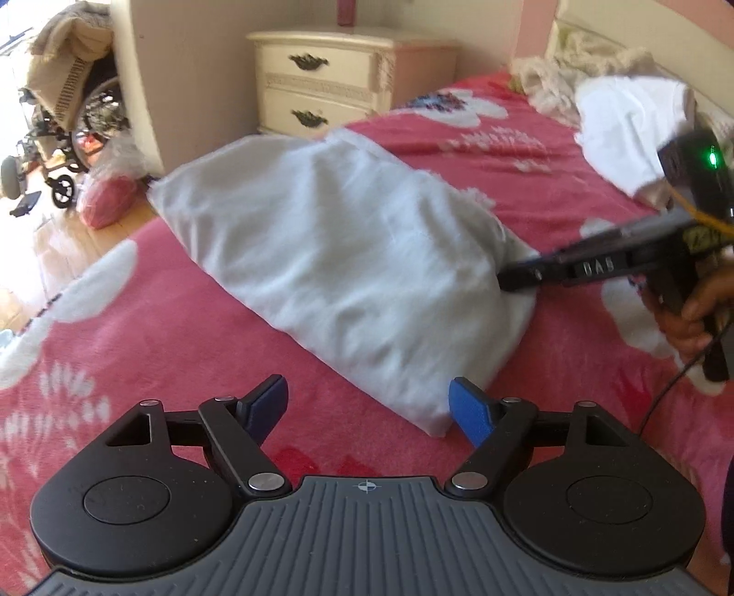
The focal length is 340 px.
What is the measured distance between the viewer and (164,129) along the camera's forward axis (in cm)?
92.3

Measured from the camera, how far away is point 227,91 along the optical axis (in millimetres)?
1009

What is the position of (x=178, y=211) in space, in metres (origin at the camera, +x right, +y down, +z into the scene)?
(-0.139, -0.068, 0.218)

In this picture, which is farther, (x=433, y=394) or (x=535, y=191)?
(x=535, y=191)

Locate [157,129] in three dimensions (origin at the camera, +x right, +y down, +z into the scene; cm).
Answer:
(-72.4, -59.5, 90.3)

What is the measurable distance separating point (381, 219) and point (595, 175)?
38.2cm

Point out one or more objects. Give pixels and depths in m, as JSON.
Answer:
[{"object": "dresser", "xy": [330, 87], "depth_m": 0.802}, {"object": "white garment", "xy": [348, 274], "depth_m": 0.209}, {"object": "bed", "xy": [136, 330], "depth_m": 0.192}]

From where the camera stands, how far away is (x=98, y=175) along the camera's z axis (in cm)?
94.7

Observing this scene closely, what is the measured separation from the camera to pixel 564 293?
0.823ft

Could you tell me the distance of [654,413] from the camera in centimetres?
18.1

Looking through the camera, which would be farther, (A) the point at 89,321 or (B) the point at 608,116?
(B) the point at 608,116

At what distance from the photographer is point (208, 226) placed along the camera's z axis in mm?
217

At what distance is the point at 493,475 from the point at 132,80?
133.0 cm

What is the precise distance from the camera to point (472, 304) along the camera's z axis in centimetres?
20.1

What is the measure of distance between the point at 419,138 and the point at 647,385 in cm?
36.0

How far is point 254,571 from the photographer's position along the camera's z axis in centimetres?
3.9

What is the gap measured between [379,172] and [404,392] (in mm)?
181

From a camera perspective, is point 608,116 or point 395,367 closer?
point 395,367
